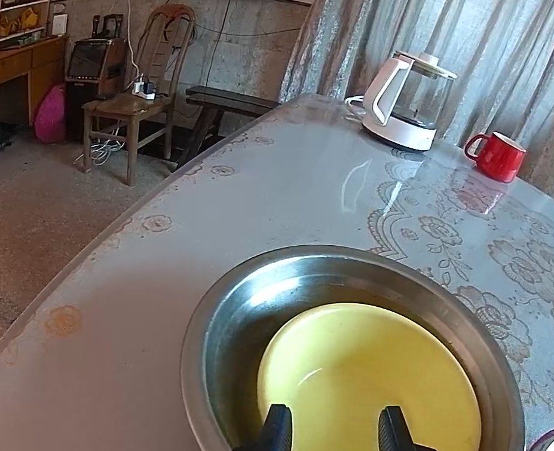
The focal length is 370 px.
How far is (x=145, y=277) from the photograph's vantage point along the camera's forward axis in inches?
9.93

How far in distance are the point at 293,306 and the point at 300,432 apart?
6.9cm

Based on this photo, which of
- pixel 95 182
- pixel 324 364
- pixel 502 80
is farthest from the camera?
pixel 95 182

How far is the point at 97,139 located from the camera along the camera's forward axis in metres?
2.13

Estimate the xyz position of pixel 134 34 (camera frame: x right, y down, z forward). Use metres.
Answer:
(-0.909, -1.243, 1.970)

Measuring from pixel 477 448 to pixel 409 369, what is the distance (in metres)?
0.06

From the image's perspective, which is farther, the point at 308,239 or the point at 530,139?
the point at 530,139

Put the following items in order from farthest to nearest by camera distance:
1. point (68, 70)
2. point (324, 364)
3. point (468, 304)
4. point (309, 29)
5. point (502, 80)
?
1. point (68, 70)
2. point (309, 29)
3. point (502, 80)
4. point (468, 304)
5. point (324, 364)

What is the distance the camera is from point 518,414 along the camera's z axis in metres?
0.14

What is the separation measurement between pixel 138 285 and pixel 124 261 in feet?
0.10

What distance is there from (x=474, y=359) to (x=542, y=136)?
187.5 centimetres

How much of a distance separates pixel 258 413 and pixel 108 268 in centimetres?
16.6

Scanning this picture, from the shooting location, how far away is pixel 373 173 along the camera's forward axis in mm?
495

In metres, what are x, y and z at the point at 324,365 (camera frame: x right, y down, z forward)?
(0.026, 0.079, 0.196)

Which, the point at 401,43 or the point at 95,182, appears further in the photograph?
the point at 95,182

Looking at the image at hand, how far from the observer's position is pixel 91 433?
5.95 inches

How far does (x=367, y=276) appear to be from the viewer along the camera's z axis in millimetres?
222

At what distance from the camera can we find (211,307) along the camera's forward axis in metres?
0.17

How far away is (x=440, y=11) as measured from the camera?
144.2 cm

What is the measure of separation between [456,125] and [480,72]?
0.31 metres

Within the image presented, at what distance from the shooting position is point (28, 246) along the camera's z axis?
141.0 cm

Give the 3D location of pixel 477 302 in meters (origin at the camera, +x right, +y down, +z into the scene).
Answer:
(0.187, 0.066, 0.302)

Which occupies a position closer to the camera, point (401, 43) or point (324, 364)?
point (324, 364)
